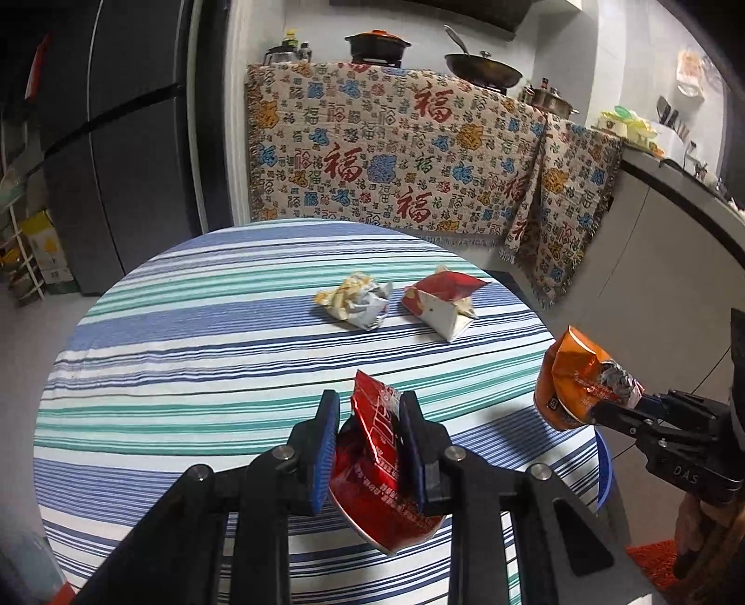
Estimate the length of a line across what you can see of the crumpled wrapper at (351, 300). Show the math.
Actual size ~ 5.4 cm
Edges: (345, 321), (361, 272)
Apparent size = sqrt((361 - 345)**2 + (321 - 272)**2) = 52 px
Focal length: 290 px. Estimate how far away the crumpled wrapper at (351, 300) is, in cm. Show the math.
Depth = focal length * actual size / apparent size = 290 * 5.4 / 52 = 30.1 cm
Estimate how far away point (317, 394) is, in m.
0.241
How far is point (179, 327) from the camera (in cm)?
27.0
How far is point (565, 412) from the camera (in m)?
0.171
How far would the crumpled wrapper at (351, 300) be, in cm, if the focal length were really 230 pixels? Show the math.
Depth = focal length * actual size / apparent size = 230 * 5.4 / 52 = 23.9 cm
